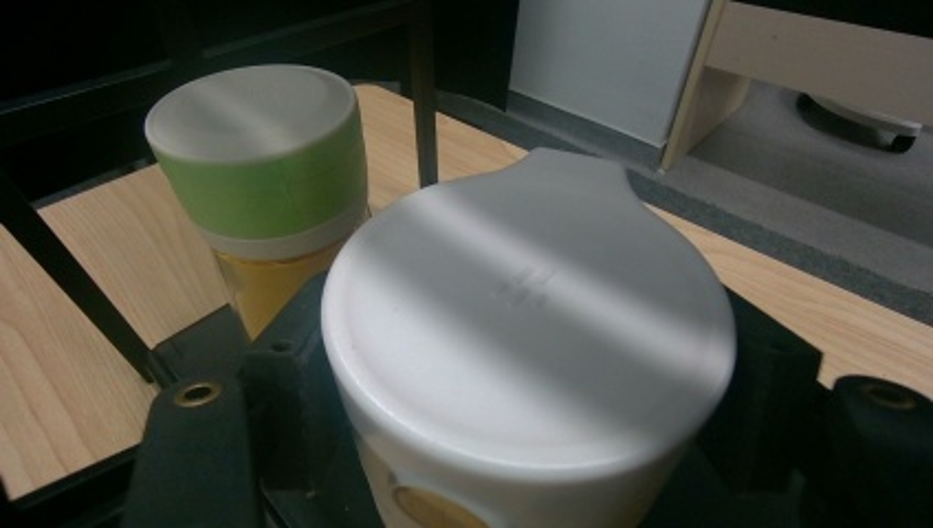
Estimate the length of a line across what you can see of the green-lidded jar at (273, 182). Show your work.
Actual size ≈ 5.3 cm
Edges: (195, 223), (361, 137)
Apparent size = sqrt((361 - 195)^2 + (223 - 137)^2) = 187 px
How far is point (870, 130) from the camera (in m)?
1.760
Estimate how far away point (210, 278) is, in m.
0.327
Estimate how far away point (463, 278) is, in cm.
8.0
